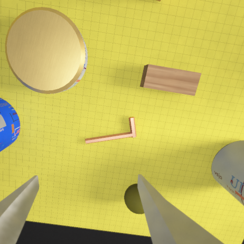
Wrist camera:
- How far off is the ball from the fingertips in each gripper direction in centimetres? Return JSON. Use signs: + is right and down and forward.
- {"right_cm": 5.4, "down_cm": 7.1, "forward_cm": 6.3}
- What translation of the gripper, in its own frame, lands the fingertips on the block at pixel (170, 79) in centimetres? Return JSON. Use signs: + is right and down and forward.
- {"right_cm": 9.1, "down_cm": -8.0, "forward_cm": 7.7}
